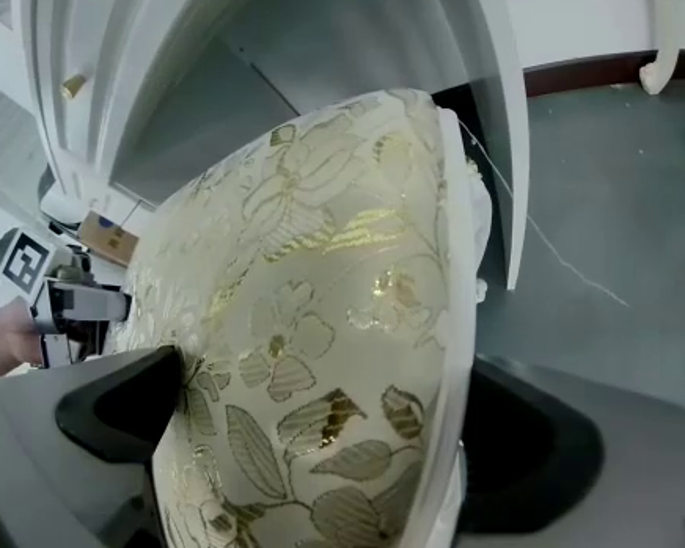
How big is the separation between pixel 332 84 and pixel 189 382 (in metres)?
0.881

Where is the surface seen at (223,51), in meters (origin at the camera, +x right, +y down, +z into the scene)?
(-0.342, -0.662, 0.463)

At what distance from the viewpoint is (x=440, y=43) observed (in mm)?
462

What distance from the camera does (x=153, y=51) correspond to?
11.2cm

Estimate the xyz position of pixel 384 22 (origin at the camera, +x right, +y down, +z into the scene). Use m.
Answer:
(0.141, -0.665, 0.431)

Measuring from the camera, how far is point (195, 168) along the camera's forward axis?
0.481 m

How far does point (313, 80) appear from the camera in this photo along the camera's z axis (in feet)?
2.089

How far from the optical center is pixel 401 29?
0.442 metres

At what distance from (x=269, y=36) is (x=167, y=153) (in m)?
0.493

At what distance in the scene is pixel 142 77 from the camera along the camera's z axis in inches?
5.43

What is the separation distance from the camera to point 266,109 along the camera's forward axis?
0.653m

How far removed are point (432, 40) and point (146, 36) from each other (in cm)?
71.4

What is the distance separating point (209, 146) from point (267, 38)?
1.343ft

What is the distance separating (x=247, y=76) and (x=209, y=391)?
0.880 meters

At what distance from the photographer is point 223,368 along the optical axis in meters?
0.090

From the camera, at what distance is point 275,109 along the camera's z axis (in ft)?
2.256

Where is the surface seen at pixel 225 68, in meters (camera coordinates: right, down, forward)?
(-0.340, -0.611, 0.492)

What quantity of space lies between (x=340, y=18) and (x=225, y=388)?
0.815 meters
